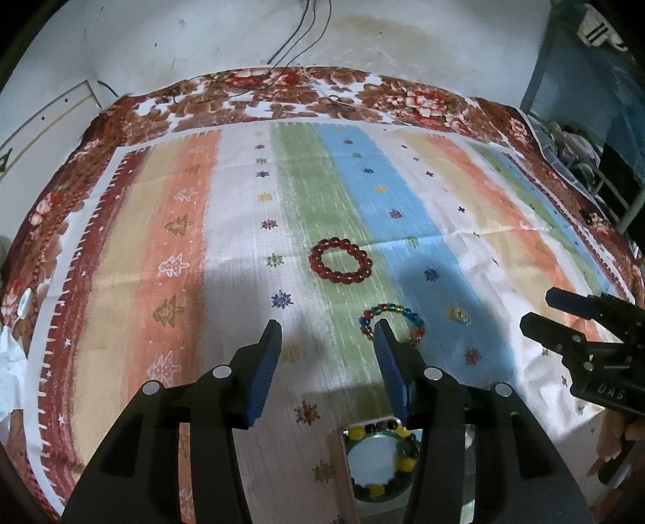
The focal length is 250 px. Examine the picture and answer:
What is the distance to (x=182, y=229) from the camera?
30.0 centimetres

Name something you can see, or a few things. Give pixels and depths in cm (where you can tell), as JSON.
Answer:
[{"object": "multicoloured bead bracelet", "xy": [392, 322]}, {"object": "small clear ring", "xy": [460, 315]}, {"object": "red bead bracelet", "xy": [340, 261]}, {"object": "open box", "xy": [379, 463], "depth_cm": 16.1}]

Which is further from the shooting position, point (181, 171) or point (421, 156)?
point (421, 156)

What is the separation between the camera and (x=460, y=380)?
0.219 metres

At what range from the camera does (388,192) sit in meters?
0.400

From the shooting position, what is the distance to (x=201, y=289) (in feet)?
0.827

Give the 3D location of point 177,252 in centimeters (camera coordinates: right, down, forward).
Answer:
(-19.2, -1.8, 27.8)

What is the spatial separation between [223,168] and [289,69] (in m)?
0.646

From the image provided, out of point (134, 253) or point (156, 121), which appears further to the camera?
point (156, 121)

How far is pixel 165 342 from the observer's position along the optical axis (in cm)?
20.7

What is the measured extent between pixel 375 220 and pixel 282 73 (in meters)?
0.767

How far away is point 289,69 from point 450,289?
0.918 meters

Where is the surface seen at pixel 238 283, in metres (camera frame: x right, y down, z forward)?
(-0.099, 0.020, 0.263)

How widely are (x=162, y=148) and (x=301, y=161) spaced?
34.3cm

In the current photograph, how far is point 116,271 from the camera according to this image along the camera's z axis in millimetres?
246

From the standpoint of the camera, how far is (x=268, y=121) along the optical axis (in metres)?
0.532

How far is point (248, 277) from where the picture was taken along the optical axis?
10.61 inches

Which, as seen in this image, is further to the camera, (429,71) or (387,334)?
(429,71)
